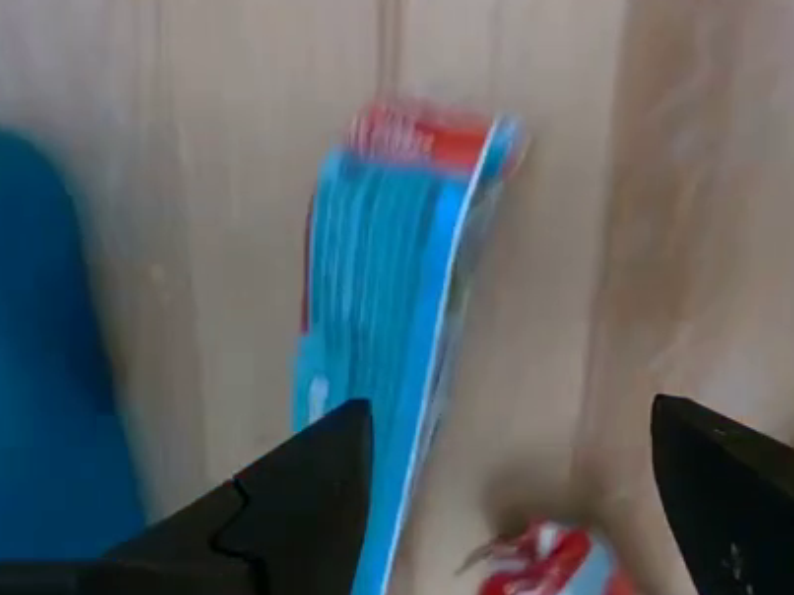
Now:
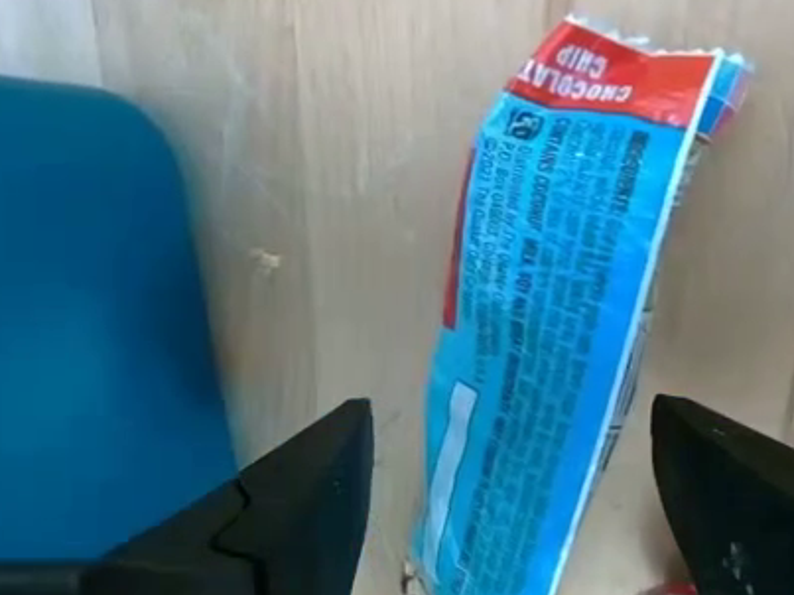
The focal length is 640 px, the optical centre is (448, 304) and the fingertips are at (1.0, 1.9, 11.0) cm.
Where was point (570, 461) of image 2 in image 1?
[401, 432]
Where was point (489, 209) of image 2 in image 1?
[328, 237]
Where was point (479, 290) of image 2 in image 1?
[325, 301]
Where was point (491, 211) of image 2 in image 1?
[330, 238]
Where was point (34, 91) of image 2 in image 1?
out of view
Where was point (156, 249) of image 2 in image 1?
[50, 266]
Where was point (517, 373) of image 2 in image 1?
[358, 364]
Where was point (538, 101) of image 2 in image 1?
[363, 155]
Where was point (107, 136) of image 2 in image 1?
[3, 172]
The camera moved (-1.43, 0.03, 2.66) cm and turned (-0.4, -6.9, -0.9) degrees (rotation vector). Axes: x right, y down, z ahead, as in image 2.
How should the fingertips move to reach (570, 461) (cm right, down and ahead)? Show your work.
Same point in image 1: (401, 432)
Lens distortion: small
With the camera's turn undone = (401, 432) rotated by (0.4, 6.9, 0.9) degrees = (476, 427)
Shift in x = 476 − 570 = -94 px
Pixels from centre = 476 − 448 = 28 px
Depth = (focal length × move right − pixels from centre × move ahead) / shift = (640 × (-1.43) − 28 × 2.66) / (-94) = (-915.2 − 74.48) / (-94) = -989.68 / (-94) = 10.5 cm
Right of the camera = (x − centre x) × depth / focal length = (570 − 448) × 10.5 / 640 = 2.0 cm
Down from the camera = (y − centre y) × depth / focal length = (461 − 304) × 10.5 / 640 = 2.6 cm
Offset = (right, down, depth) − fingertips = (2.0, 2.6, 10.5) − (1.0, 1.9, 11.0) = (1.0, 0.7, -0.5) cm
Would the fingertips close on that exact spot? yes
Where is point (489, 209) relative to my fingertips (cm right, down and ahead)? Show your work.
Same point in image 1: (328, 237)
Lens distortion: small
With the camera's turn undone = (328, 237) rotated by (0.4, 6.9, 0.9) degrees = (407, 232)
Shift in x = 407 − 489 = -82 px
Pixels from centre = 407 − 448 = -41 px
Depth = (focal length × move right − pixels from centre × move ahead) / shift = (640 × (-1.43) − (-41) × 2.66) / (-82) = (-915.2 − (-109.06)) / (-82) = -806.14 / (-82) = 9.8 cm
Right of the camera = (x − centre x) × depth / focal length = (489 − 448) × 9.8 / 640 = 0.6 cm
Down from the camera = (y − centre y) × depth / focal length = (209 − 304) × 9.8 / 640 = -1.5 cm
Offset = (right, down, depth) − fingertips = (0.6, -1.5, 9.8) − (1.0, 1.9, 11.0) = (-0.4, -3.4, -1.2) cm
Would the fingertips close on that exact spot? no
